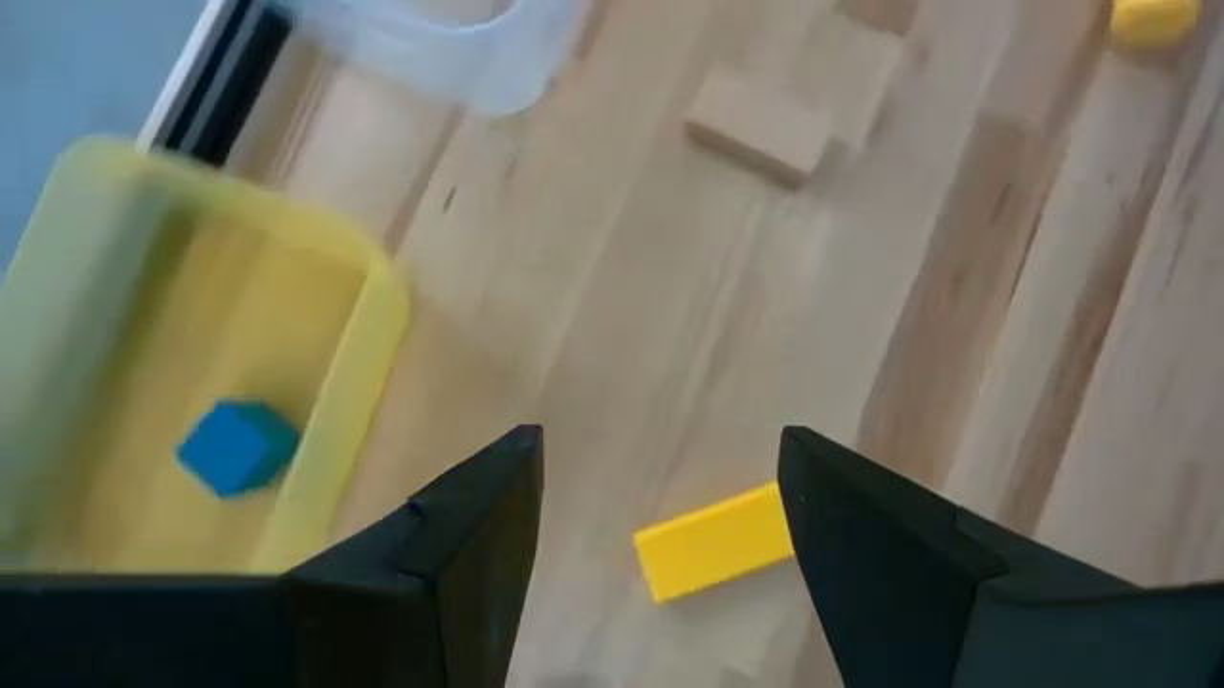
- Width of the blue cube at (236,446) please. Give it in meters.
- 0.039 m, roughly.
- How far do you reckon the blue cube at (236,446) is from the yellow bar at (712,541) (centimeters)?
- My estimate is 19.8 cm.
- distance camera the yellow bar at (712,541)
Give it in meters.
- That's 0.260 m.
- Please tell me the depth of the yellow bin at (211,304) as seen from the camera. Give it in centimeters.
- Looks like 28.2 cm.
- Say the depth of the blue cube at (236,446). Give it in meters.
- 0.247 m from the camera.
